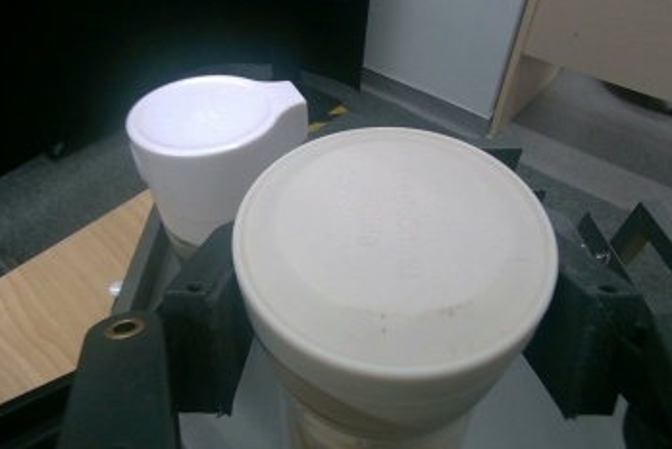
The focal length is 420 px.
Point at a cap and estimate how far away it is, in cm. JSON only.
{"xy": [395, 247], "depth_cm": 7.2}
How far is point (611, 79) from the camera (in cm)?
128.6
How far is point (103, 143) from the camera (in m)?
1.600
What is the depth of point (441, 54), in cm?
162.6
